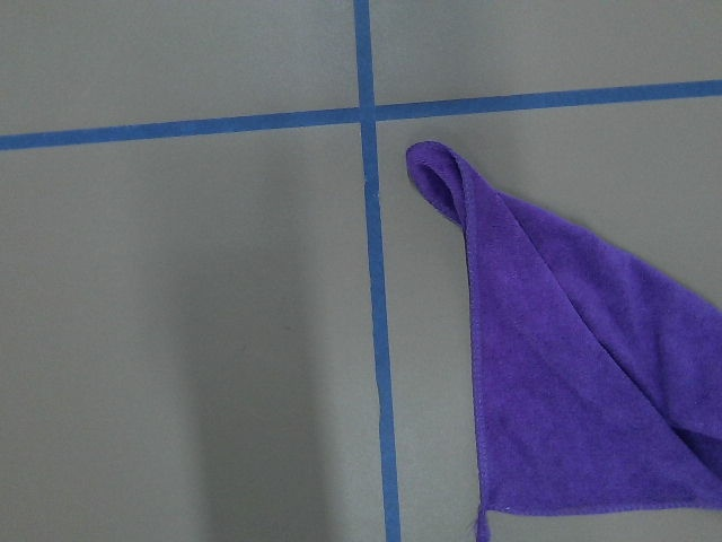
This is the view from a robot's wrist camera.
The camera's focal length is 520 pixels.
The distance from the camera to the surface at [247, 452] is 14 in.
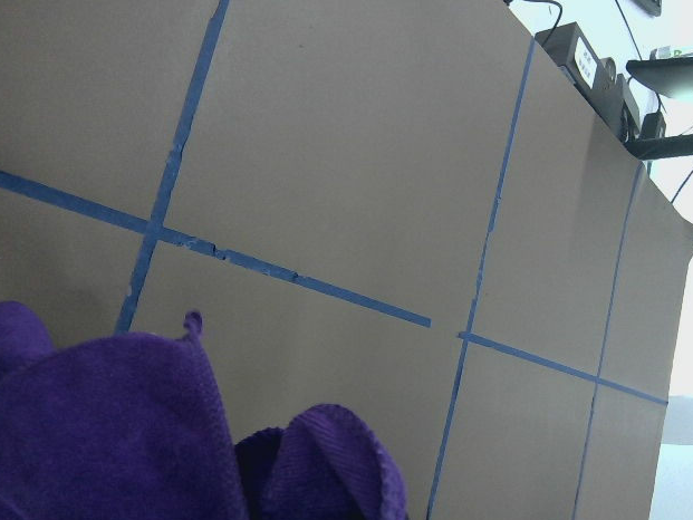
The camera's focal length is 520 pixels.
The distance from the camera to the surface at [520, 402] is 28 in.
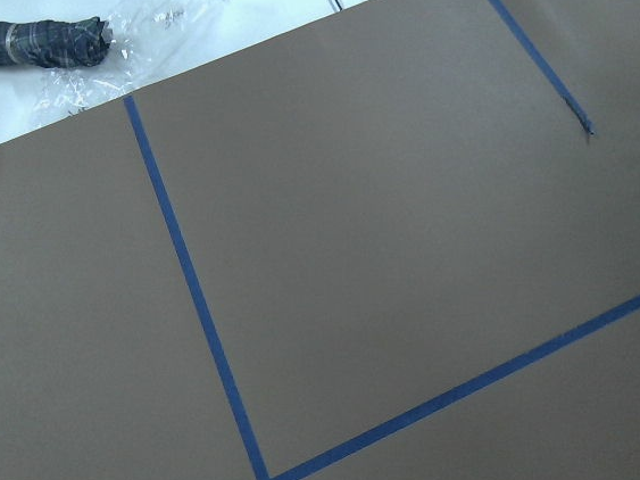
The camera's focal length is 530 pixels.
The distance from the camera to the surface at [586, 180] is 19 in.
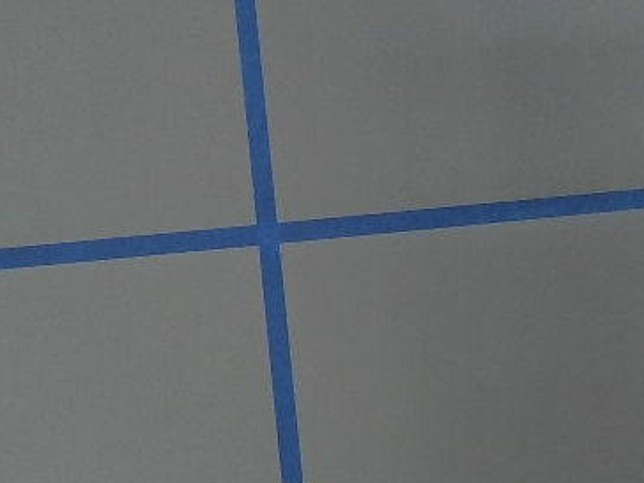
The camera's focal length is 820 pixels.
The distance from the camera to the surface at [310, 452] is 15 in.
